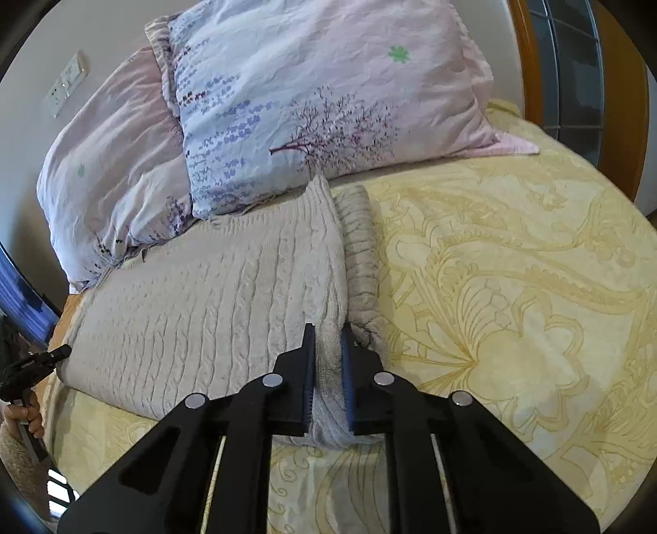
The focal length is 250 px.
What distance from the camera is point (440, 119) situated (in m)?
0.218

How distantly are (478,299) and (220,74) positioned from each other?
1.157 ft

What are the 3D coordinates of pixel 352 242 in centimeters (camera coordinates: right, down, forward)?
(1.7, -1.7, 17.8)

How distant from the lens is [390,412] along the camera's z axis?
0.221ft

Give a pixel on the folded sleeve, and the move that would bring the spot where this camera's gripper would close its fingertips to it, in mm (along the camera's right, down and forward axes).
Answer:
(361, 263), offset (21, -39, 33)

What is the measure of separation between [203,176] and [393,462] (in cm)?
33.6

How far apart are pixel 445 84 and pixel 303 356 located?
29.6cm

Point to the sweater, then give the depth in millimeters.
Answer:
(214,295), 185 millimeters

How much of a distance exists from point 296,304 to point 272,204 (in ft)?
0.628

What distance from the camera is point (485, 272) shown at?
0.147 metres

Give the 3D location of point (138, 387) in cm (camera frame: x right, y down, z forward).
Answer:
(-15.5, 9.8, 14.6)

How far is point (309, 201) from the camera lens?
0.226 m

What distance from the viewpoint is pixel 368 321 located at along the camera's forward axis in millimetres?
131

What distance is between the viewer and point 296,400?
0.072m

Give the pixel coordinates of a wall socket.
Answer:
(66, 86)

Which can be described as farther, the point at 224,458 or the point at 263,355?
the point at 263,355

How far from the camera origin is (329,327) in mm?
121

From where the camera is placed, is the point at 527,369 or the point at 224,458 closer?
the point at 224,458

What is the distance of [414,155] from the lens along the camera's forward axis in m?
0.249

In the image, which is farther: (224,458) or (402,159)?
(402,159)
